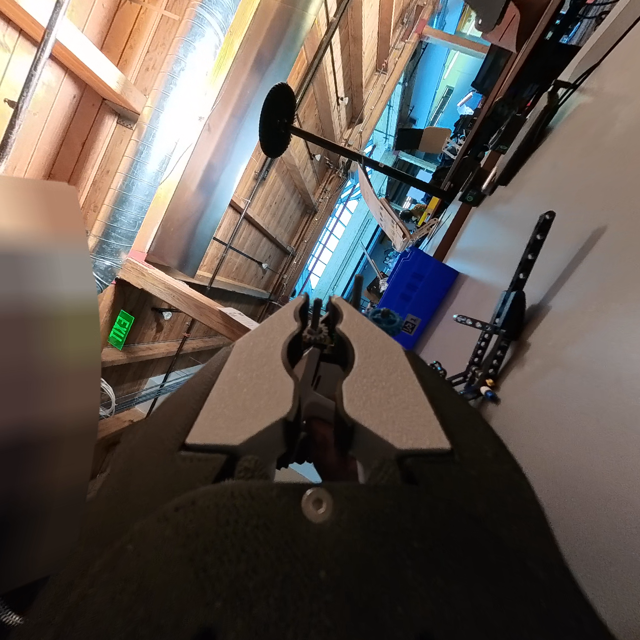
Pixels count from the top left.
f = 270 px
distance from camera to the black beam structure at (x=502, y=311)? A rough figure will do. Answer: Estimated at 23cm.
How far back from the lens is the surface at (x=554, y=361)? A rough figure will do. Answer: 17cm.
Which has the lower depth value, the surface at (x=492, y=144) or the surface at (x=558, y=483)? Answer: The surface at (x=558, y=483) is closer to the camera.
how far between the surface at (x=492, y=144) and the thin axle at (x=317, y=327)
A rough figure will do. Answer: Somewhere around 71cm.
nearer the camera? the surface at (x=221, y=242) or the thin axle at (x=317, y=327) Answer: Should be the thin axle at (x=317, y=327).
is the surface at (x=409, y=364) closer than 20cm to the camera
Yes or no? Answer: yes
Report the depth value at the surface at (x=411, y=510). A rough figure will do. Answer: Roughly 5cm from the viewpoint.
